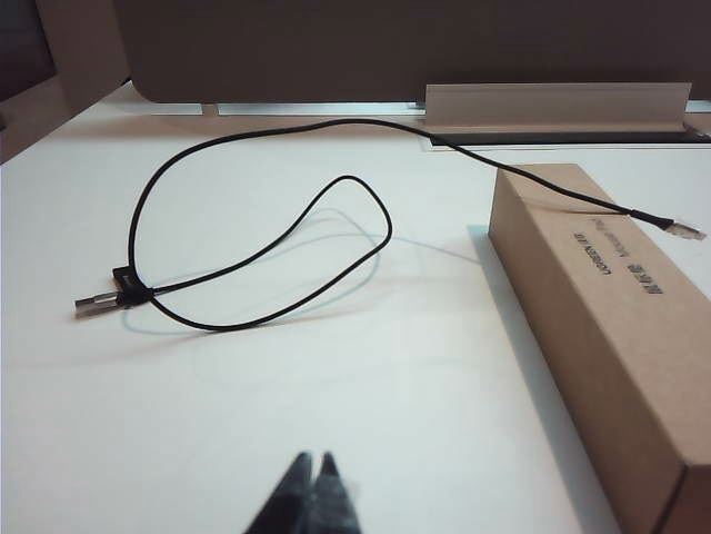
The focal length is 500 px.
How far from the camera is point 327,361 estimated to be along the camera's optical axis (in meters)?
0.320

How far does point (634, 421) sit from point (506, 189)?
0.223 metres

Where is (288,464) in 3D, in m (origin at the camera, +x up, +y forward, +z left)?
(-0.100, 0.258, 0.039)

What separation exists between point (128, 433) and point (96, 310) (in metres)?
0.126

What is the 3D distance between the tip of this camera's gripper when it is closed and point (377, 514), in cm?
16.1

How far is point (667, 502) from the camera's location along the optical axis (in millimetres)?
193

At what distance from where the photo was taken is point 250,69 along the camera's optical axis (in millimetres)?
714

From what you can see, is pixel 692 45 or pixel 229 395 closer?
pixel 229 395

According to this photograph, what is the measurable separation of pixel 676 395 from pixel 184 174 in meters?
0.522

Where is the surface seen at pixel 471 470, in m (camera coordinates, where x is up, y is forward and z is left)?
(-0.101, 0.255, -0.054)

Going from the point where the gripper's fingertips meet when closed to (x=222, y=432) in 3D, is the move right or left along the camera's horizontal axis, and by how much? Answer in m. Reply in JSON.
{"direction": "left", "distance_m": 0.068}

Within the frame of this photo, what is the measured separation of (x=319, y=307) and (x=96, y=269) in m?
0.190

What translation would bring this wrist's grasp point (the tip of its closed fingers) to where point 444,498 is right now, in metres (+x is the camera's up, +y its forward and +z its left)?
(-0.072, 0.147, -0.047)

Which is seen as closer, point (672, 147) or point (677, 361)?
point (677, 361)

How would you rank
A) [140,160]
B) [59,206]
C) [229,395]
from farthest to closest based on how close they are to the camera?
[140,160] > [59,206] > [229,395]

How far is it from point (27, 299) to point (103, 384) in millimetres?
125

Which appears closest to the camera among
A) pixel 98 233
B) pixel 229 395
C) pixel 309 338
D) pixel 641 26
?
pixel 229 395

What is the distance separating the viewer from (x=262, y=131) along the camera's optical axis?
686 millimetres

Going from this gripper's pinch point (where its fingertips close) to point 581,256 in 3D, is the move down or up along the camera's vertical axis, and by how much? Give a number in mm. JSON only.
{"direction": "up", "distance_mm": 45}

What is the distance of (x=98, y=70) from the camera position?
52.68 inches

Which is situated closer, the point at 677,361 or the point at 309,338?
the point at 677,361

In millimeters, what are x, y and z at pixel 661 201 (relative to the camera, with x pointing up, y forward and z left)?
(67, 509, -298)

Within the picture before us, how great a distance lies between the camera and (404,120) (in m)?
0.743

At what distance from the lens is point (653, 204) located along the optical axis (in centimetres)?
50.7

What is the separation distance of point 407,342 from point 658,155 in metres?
0.473

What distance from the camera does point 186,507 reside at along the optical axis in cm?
23.8

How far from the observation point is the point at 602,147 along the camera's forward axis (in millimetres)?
643
